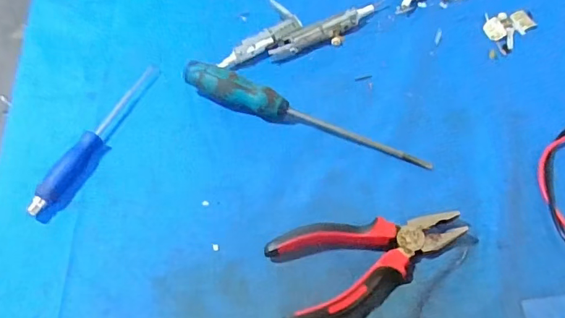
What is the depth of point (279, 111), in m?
0.430
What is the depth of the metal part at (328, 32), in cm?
51.3
